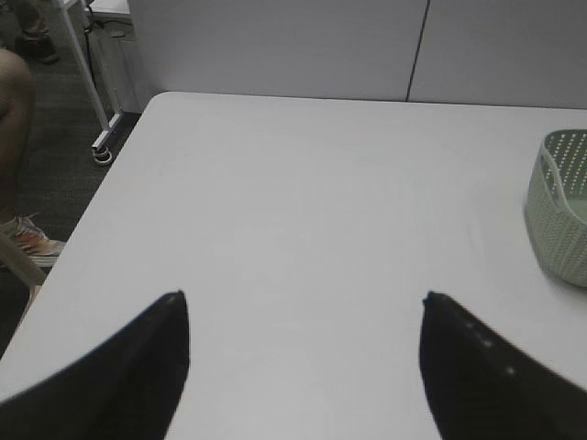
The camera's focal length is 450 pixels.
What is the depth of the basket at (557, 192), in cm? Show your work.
Actual span ≈ 15.4 cm
Edge pixels: (556, 131), (556, 275)
Span in the image = 275 - 131 = 144 px
Depth = focal length · actual span / span in the image = 450 · 15.4 / 144 = 48.1 cm
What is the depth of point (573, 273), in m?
0.425
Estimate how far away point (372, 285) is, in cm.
45.2
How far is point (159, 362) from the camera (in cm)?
9.8
